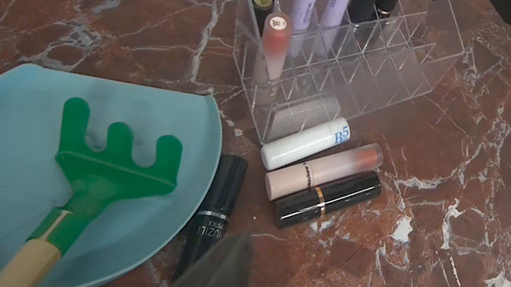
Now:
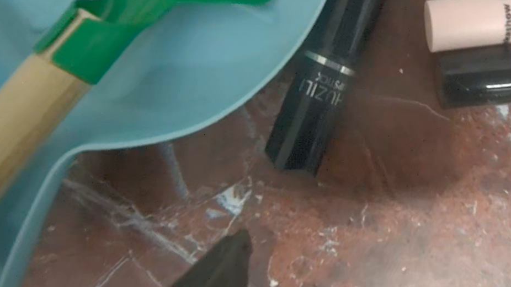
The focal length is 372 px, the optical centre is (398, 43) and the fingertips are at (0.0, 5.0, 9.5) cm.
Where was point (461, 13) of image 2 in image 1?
[284, 176]
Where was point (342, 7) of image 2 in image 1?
[222, 183]
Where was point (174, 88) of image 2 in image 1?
[104, 257]
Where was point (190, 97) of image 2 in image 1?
[118, 258]
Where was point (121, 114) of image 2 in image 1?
[70, 278]
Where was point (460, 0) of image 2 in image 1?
[283, 170]
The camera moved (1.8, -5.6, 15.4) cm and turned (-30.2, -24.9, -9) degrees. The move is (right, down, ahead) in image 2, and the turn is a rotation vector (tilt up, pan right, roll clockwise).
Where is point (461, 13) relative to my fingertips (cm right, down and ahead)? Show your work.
Match in image 1: (284, 176)
Lens distortion: small, but non-square pixels can throw off triangulation
Depth by eye ≈ 13.2 cm
Right of the camera = (x - centre x) × depth / focal length = (461 - 398) × 13.2 / 372 = 2.2 cm
Down from the camera = (y - centre y) × depth / focal length = (13 - 43) × 13.2 / 372 = -1.1 cm
From the fingertips = (right, down, depth) - fingertips = (2.2, -1.1, 13.2) - (0.0, 5.0, 9.5) = (2.2, -6.1, 3.7) cm
Between the fingers? no
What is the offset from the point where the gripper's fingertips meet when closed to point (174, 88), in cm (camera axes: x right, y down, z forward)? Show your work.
Match in image 1: (104, 257)
Lens distortion: small
Corrected for the turn = (104, 257) rotated by (30.2, 24.9, 9) degrees = (319, -1)
Shift in x = 319 - 174 = 145 px
Pixels from centre = 319 - 398 = -79 px
Depth = (focal length × move right - pixels from centre × move ahead) / shift = (372 × 1.8 - (-79) × 15.4) / 145 = (669.6 - (-1216.6)) / 145 = 1886.2 / 145 = 13.0 cm
Right of the camera = (x - centre x) × depth / focal length = (174 - 398) × 13.0 / 372 = -7.8 cm
Down from the camera = (y - centre y) × depth / focal length = (88 - 43) × 13.0 / 372 = 1.6 cm
From the fingertips = (right, down, depth) - fingertips = (-7.8, 1.6, 13.0) - (0.0, 5.0, 9.5) = (-7.8, -3.4, 3.5) cm
Between the fingers? no
